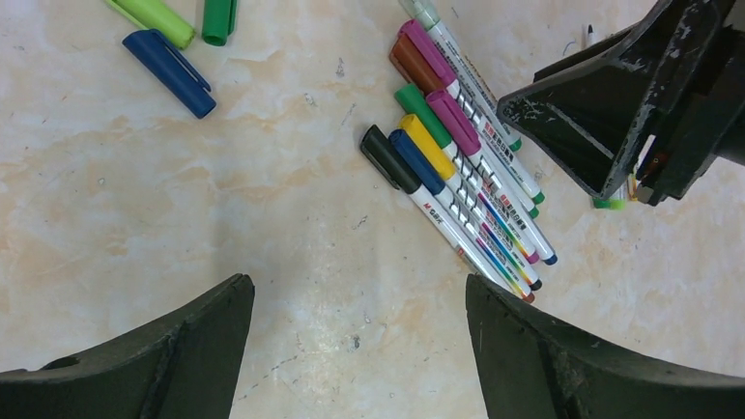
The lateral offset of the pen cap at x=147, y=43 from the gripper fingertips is 0.086 m to the left.
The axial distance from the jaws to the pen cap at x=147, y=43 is 0.086 m.
